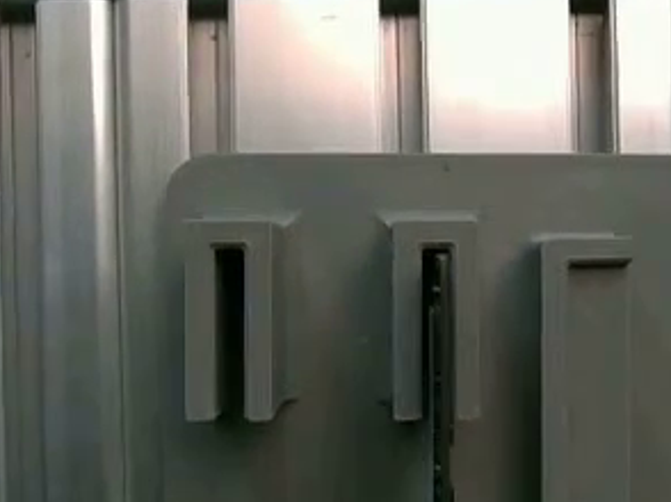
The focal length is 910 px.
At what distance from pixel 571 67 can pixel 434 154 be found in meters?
0.036

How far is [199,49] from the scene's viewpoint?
0.190 meters

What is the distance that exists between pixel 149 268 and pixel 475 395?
2.81 inches

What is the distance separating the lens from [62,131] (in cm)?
18.8

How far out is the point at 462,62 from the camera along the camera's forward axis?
0.610 ft

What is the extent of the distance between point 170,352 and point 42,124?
0.176 feet

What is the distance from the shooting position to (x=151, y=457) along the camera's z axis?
0.606 ft

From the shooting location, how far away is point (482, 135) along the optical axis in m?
0.185

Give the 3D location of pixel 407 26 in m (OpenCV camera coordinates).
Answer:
(0.015, -0.047, 0.190)

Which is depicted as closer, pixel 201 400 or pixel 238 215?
pixel 201 400

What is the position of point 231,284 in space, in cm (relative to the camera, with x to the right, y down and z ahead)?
(-1.9, 0.6, 16.8)

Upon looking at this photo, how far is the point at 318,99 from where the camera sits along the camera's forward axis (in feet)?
0.611

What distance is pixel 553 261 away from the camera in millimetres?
169

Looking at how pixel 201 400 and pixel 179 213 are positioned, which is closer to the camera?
pixel 201 400

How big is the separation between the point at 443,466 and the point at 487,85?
0.078 m

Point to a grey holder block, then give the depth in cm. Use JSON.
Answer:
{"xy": [407, 332], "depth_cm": 16.7}

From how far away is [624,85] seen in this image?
0.609ft
